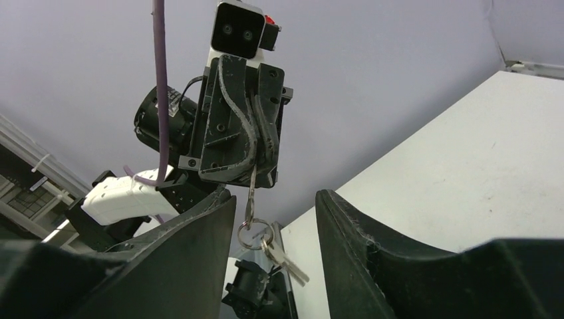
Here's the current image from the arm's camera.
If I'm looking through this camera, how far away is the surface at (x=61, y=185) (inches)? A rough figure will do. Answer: It's about 27 inches away.
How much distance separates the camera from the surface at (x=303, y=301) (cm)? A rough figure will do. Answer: Roughly 58 centimeters.
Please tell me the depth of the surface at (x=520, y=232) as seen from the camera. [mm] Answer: The surface at (x=520, y=232) sits about 426 millimeters away.
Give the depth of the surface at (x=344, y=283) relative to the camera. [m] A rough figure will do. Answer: 0.09 meters.
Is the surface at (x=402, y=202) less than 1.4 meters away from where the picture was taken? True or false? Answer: true
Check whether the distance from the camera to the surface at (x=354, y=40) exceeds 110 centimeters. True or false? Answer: false
